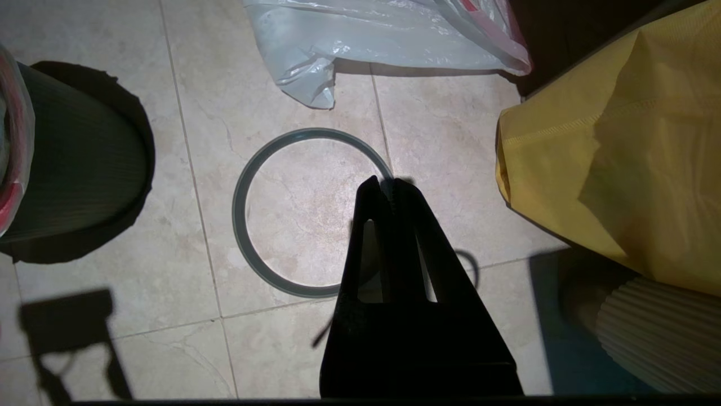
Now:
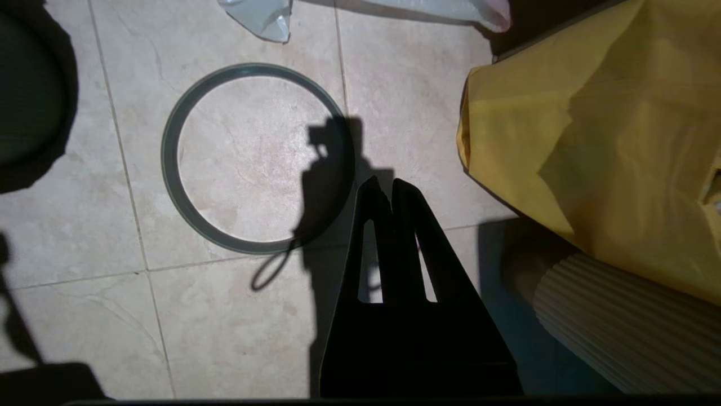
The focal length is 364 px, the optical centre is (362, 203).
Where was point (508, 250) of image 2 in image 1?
[565, 282]
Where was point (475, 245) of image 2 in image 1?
[528, 278]
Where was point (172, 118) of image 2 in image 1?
[240, 181]
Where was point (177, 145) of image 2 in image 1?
[244, 204]
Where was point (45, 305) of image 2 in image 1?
[139, 353]
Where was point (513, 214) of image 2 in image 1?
[564, 244]
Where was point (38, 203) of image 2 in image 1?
[136, 262]
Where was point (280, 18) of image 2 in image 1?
[326, 89]
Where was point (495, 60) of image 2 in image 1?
[523, 100]
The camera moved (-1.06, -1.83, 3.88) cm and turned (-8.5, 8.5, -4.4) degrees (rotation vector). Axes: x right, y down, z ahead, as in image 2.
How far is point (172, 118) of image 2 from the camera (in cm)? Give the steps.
Same point in image 1: (240, 181)
Lens distortion: small
With the camera's turn undone = (240, 181) rotated by (8.5, -8.5, 4.4) degrees = (177, 110)
Disparity in y = 110 − 118 = -8 px, too small to triangulate
Estimated depth ≈ 47.9 cm
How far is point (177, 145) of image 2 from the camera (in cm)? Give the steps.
Same point in image 1: (244, 204)
Lens distortion: small
With the camera's turn undone = (244, 204) rotated by (8.5, -8.5, 4.4) degrees = (181, 136)
Disparity in y = 136 − 145 = -9 px, too small to triangulate
Estimated depth ≈ 48.5 cm
